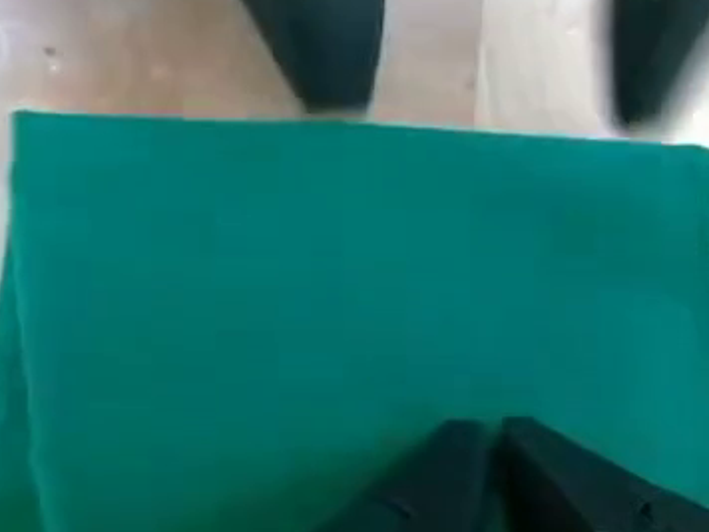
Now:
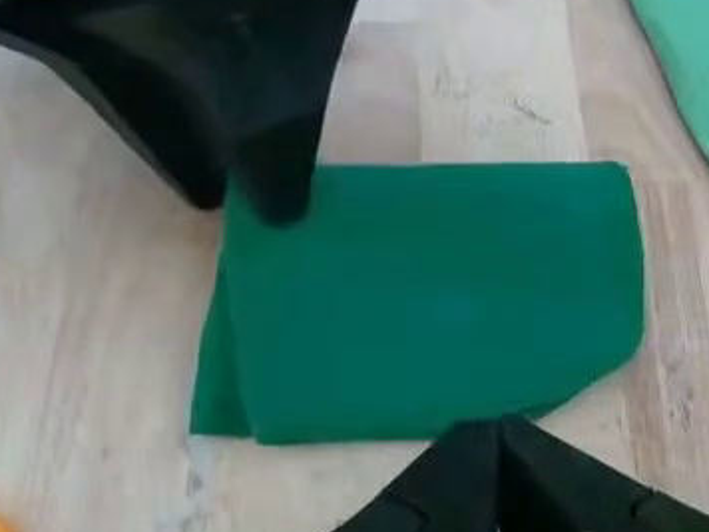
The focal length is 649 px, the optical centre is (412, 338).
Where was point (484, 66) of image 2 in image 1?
out of view
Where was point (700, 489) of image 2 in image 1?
out of view
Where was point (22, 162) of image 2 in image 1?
out of view
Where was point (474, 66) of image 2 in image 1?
out of view
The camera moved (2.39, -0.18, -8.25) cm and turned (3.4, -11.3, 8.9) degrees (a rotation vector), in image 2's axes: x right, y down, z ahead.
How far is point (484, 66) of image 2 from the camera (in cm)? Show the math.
Match in image 1: out of view, so can't triangulate
Depth ~ 19.1 cm
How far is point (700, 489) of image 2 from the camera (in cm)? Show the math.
Match in image 1: out of view, so can't triangulate
Depth ~ 14.9 cm
